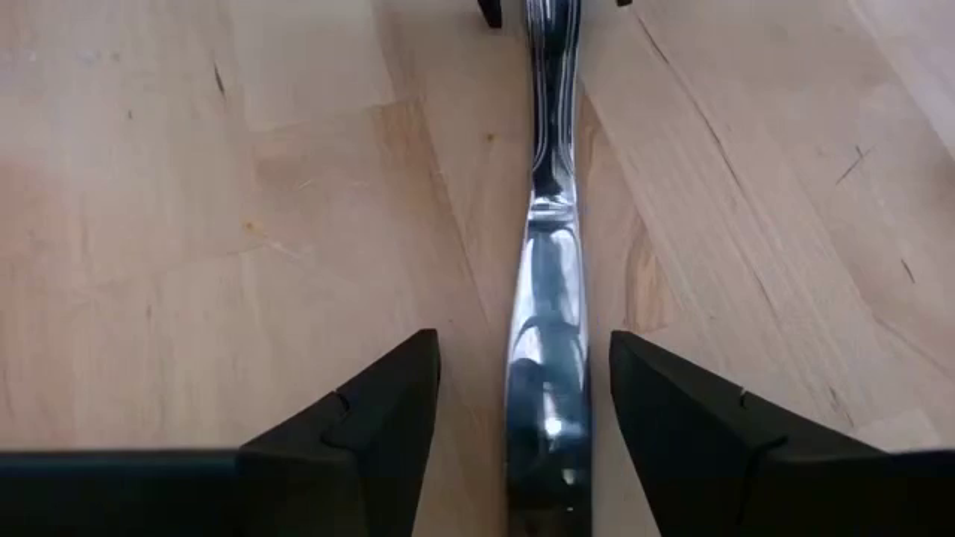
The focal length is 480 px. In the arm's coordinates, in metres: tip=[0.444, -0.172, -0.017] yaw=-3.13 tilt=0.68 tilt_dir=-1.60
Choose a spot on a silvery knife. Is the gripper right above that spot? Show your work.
Silvery knife: at (545, 284)
Where the gripper would land: (526, 357)
Gap right in the picture: about 0.002 m
Gap up in the picture: about 0.012 m
Picture right, in the arm's axes = (cos(yaw), sin(yaw)) = (cos(-3.13), sin(-3.13)) = (-1.000, -0.012)
Picture up, in the arm's axes = (-sin(yaw), cos(yaw)) = (0.012, -1.000)
Move = gap right * picture right + gap up * picture up = 0.002 * (-1.000, -0.012) + 0.012 * (0.012, -1.000) = (-0.002, -0.012) m
Goal = tip + move = (0.444, -0.172) + (-0.002, -0.012) = (0.442, -0.184) m
Length of the move = sqrt((-0.002)^2 + (-0.012)^2) = 0.012 m
Lined up (within 0.02 m)? 0.012 < 0.02, so yes
